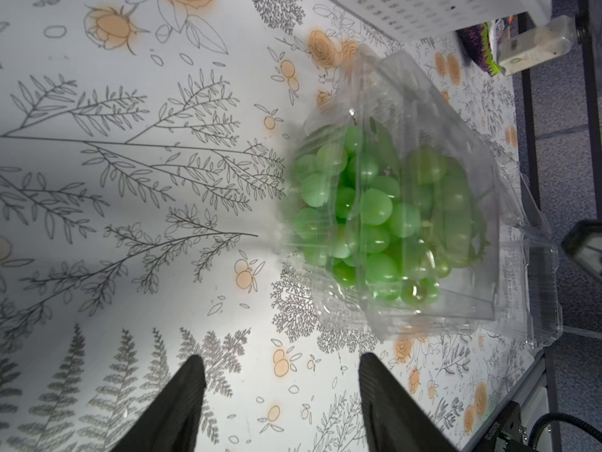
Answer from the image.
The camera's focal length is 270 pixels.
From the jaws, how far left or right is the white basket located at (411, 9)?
104 millimetres to the right to line up with the white basket located at (411, 9).
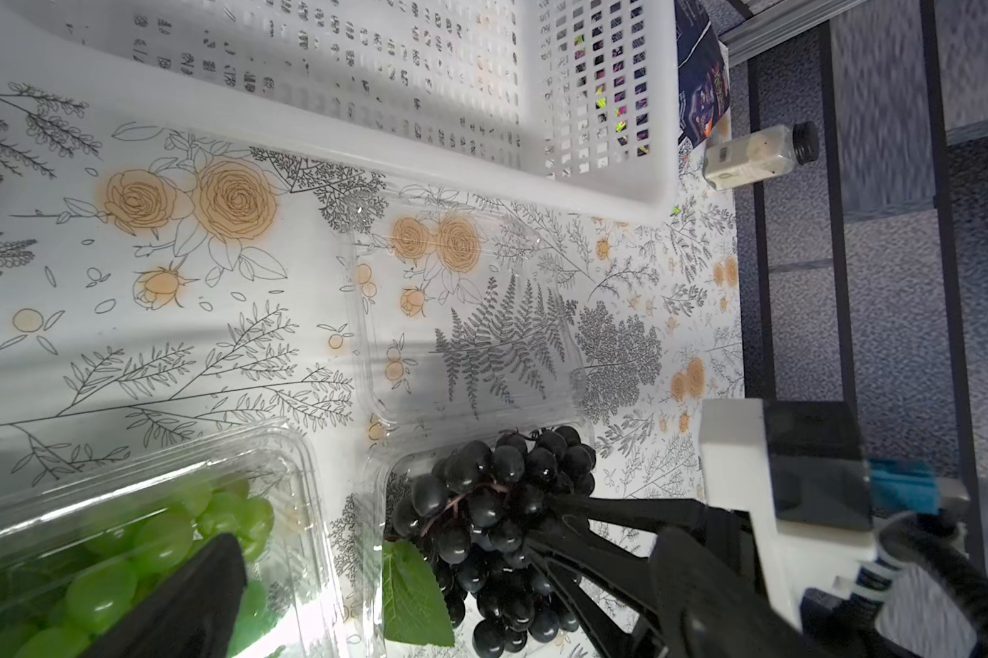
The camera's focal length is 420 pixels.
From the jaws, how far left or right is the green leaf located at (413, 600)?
14 millimetres to the left to line up with the green leaf located at (413, 600).
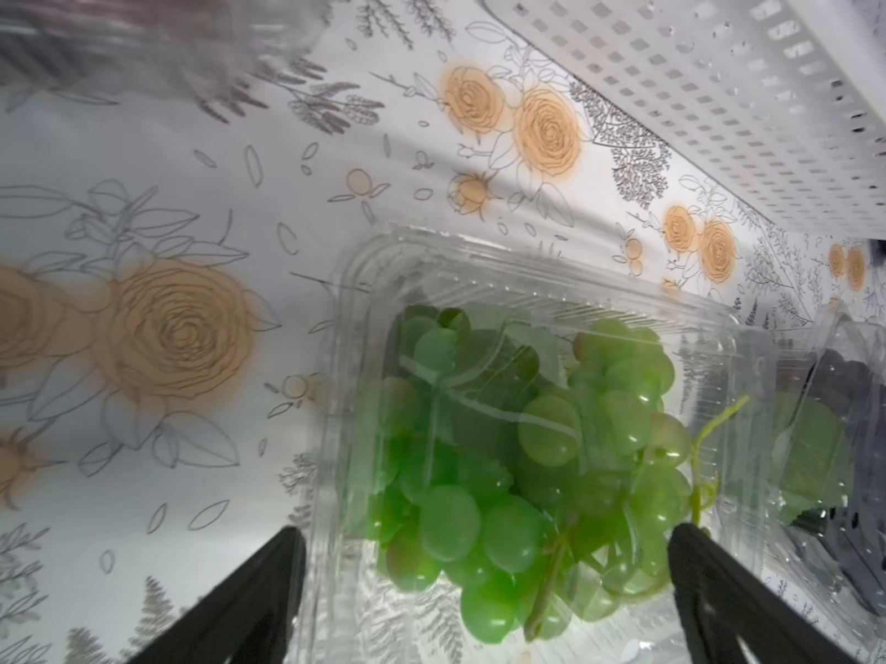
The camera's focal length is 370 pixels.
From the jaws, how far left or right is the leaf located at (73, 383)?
119 millimetres to the left to line up with the leaf located at (73, 383).
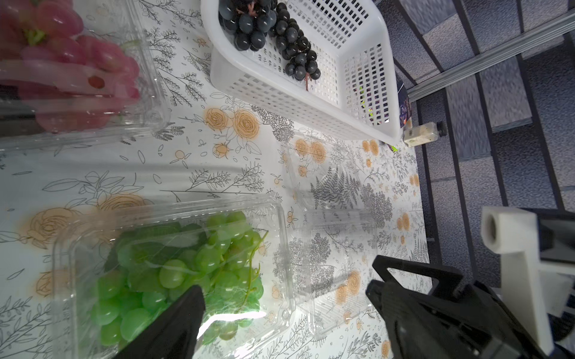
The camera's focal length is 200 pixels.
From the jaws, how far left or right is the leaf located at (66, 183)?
185 millimetres to the left to line up with the leaf located at (66, 183).
